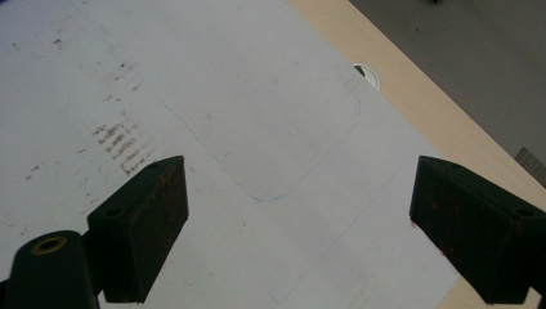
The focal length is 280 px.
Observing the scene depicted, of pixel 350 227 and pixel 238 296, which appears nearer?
pixel 238 296

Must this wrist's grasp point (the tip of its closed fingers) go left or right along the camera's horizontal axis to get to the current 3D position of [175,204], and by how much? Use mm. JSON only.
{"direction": "left", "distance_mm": 40}

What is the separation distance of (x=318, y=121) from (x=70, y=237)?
0.298 m

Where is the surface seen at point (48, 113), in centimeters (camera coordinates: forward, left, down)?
(29.8, 24.1, -4.3)

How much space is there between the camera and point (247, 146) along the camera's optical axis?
0.319 m

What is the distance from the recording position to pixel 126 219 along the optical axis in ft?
0.208

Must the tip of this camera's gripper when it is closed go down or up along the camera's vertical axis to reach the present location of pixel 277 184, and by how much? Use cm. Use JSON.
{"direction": "down", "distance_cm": 2.7}

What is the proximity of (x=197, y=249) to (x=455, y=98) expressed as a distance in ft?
4.506

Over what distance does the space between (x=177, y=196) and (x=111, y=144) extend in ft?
0.830

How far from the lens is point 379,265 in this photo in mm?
304

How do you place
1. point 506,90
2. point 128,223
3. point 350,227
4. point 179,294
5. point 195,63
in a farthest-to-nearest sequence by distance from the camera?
point 506,90 > point 195,63 > point 350,227 > point 179,294 > point 128,223

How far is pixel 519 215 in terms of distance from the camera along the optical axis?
62 millimetres

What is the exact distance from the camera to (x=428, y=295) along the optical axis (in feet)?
0.992

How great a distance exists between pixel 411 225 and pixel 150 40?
0.377m

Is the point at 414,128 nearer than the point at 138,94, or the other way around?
the point at 138,94

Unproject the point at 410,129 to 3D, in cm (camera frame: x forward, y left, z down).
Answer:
(35.3, -17.4, -3.2)

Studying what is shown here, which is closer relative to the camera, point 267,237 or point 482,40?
point 267,237

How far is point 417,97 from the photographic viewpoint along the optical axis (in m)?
0.391

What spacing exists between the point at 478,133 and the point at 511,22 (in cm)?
152.0

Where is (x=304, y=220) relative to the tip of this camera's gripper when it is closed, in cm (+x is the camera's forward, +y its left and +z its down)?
(19.4, -2.6, 6.6)

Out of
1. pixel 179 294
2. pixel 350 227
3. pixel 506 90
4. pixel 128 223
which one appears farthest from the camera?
pixel 506 90

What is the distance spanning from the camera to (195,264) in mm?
281

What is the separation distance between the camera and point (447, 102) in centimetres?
39.5

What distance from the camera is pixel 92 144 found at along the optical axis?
29.6 cm

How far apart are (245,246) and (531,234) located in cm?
25.8

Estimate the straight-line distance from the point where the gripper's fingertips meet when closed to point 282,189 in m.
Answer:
0.202

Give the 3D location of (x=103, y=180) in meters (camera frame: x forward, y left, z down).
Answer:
(0.288, 0.175, 0.028)
